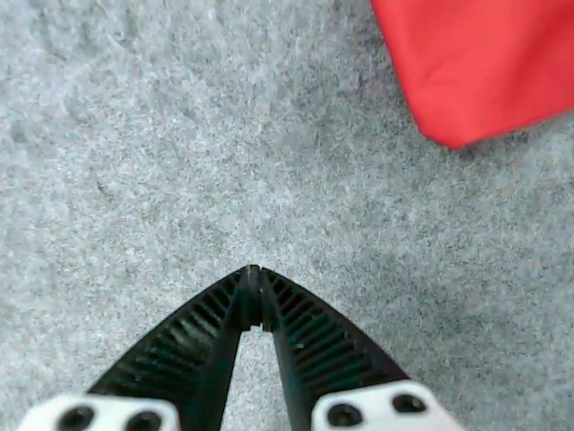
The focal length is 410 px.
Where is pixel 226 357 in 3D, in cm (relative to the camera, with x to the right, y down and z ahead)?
(-1.2, 3.6, 10.1)

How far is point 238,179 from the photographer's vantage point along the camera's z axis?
181mm

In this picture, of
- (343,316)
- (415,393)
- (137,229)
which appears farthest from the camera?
(137,229)

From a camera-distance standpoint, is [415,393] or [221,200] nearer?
[415,393]

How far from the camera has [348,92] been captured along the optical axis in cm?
17.4

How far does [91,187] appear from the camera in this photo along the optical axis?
18.3 cm

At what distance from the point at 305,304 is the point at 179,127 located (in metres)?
0.104

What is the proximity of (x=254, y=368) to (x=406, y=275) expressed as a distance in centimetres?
8.4

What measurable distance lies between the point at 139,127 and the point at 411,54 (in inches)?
4.54

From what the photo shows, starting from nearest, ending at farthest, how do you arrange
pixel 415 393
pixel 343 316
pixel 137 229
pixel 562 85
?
pixel 415 393 → pixel 343 316 → pixel 562 85 → pixel 137 229

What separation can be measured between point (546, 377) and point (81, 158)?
0.773 feet

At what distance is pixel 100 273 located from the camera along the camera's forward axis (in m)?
0.189

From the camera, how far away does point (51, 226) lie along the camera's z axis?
0.611 feet

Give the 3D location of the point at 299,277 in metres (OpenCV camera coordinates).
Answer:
(0.010, 0.030, 0.187)

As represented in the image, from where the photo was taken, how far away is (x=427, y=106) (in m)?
0.159

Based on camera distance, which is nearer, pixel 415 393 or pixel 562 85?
pixel 415 393

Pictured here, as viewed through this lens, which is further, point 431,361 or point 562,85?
point 431,361

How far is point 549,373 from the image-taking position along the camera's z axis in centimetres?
19.0

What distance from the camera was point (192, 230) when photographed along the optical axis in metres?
0.185

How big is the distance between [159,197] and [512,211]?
0.157 m

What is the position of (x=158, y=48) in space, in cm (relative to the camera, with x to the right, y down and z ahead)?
(-5.0, -6.9, 17.3)

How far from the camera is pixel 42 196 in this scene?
184 mm

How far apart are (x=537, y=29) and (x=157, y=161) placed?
15.8 cm
